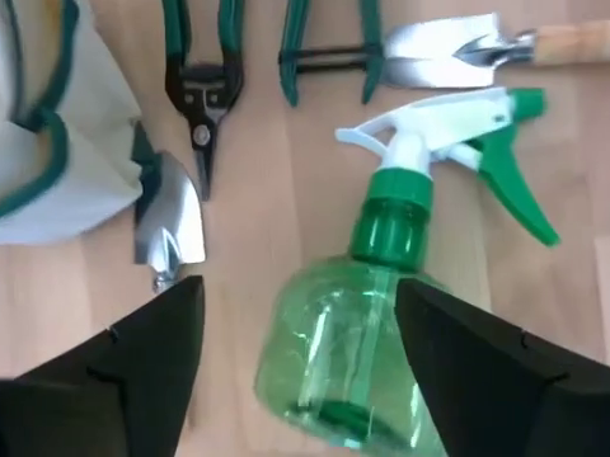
Operator: Guess how far the trowel at (497, 47) is from the lens. (Unit: centimeters) No need to be exact. Just the number.
Robot: 20
Operator: How far apart are the trowel at (497, 47) and the green sprayer at (362, 316) in real space, point to point (centimeters)? No need to be exact. Just the number.
Robot: 15
Operator: Is the point at (17, 258) more than 10 cm from where the picture was taken?
Robot: yes
Operator: Along the viewing direction, how far away is the green sprayer at (362, 316) (centimeters)? No need to be exact. Just the number.
Robot: 16
Operator: Need to know if the point at (71, 185) is further from the camera than the point at (298, 104).
Robot: no
